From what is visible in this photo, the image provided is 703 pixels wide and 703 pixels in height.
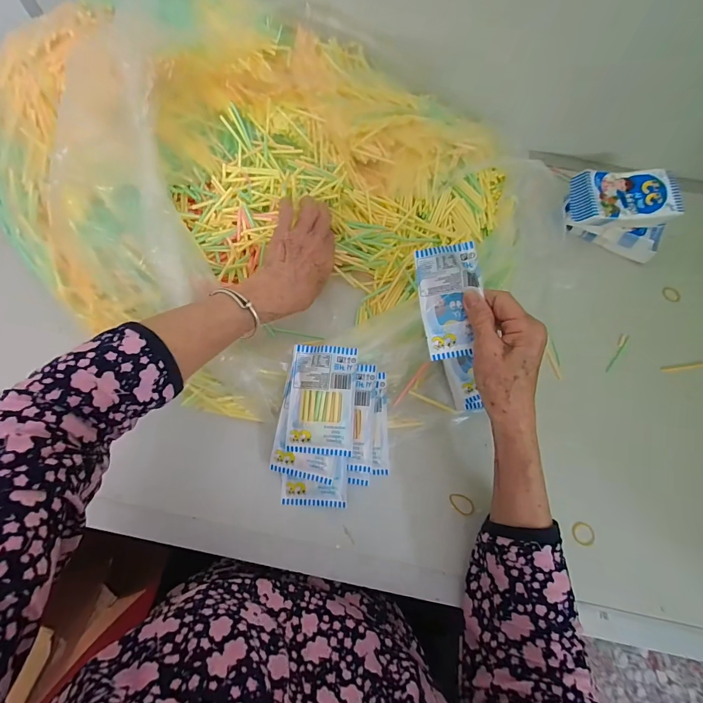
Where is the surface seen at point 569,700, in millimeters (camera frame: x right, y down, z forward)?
(150, 240, 252)

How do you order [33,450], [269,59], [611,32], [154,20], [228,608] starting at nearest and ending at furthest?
[33,450] → [228,608] → [154,20] → [269,59] → [611,32]

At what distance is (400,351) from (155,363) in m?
0.235

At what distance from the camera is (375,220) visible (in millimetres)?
474

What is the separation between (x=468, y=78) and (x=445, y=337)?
445 mm

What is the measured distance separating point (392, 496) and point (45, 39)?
59.3 centimetres

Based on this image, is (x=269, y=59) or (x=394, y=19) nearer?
(x=269, y=59)

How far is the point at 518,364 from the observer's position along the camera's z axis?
0.295m

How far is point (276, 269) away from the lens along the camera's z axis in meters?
0.368

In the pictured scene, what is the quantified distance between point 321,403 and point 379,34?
56.5 centimetres

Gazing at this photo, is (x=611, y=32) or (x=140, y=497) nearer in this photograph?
(x=140, y=497)

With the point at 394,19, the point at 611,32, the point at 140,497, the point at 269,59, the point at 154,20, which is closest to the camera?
the point at 140,497

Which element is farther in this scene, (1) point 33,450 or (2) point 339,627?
(2) point 339,627

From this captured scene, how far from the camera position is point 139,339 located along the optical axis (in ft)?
0.907

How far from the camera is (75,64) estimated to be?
0.329m

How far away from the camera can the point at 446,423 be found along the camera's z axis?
1.304 ft

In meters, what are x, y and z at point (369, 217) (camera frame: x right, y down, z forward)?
(0.023, -0.172, 0.471)

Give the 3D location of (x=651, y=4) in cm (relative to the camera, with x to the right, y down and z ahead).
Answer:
(47.8, -55.2, 58.4)

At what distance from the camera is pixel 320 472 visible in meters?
0.350

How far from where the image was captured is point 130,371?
26.5cm

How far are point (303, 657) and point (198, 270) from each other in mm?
345

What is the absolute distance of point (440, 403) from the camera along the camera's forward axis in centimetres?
39.9

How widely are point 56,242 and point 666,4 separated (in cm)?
91.6
